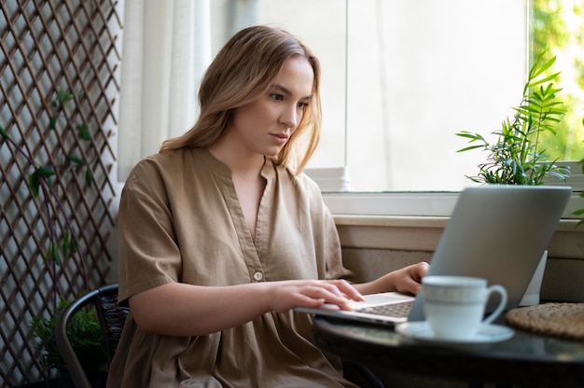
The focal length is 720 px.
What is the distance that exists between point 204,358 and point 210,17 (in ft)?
4.46

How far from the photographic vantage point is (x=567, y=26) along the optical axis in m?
1.75

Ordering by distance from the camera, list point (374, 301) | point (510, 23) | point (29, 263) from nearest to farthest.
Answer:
point (374, 301), point (510, 23), point (29, 263)

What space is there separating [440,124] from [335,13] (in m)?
0.51

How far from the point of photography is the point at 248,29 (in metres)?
1.71

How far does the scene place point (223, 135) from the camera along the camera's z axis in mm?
1707

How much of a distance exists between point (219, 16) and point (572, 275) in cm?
147

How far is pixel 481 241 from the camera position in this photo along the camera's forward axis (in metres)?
1.03

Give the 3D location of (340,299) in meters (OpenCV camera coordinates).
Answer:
(0.08, 0.17, 1.14)

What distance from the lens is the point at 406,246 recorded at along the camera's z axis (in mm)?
1821

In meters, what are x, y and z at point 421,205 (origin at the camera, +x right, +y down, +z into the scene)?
(0.34, 0.03, 1.91)

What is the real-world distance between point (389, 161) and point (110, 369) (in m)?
1.13

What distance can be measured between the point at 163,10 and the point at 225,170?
949mm

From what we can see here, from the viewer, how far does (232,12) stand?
2473mm

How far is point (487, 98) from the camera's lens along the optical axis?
208 cm

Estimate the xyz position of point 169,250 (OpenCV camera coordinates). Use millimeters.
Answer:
(-254, 117, 1490)

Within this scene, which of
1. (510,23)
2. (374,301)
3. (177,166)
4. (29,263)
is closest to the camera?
(374,301)

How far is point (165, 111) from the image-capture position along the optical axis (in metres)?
2.39

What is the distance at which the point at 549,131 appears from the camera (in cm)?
167

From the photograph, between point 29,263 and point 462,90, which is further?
point 29,263

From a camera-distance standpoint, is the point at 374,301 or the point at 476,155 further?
the point at 476,155

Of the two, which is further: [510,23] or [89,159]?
[89,159]

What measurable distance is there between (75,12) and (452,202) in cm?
155
